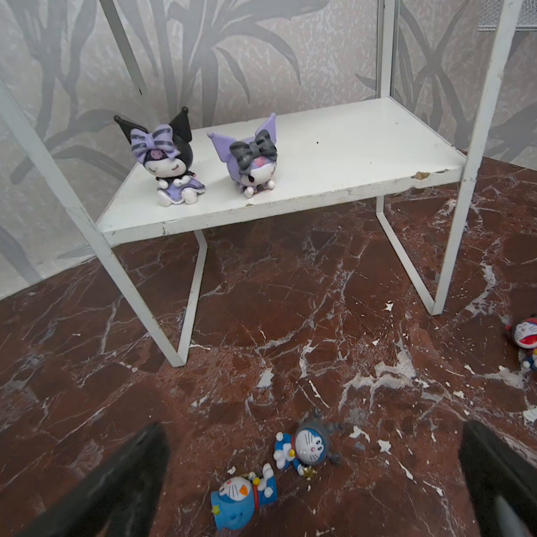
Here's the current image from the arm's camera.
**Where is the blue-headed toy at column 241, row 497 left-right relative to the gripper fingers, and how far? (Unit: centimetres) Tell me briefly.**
Best guess: 4.9 cm left.

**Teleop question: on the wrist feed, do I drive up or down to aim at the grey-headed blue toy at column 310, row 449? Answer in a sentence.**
Go down to aim at the grey-headed blue toy at column 310, row 449.

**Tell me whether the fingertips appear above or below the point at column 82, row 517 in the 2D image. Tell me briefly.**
In the 2D image, the fingertips are above the point at column 82, row 517.

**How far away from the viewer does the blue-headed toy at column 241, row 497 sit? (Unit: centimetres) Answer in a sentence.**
The depth is 21.2 cm.

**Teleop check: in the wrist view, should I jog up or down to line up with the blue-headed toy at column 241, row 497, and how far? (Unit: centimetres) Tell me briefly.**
Approximately 14.2 cm down.

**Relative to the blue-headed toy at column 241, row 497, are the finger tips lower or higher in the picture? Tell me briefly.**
In the picture, the finger tips appear higher than the blue-headed toy at column 241, row 497.

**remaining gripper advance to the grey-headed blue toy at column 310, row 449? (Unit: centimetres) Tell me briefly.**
Around 8.6 cm forward.

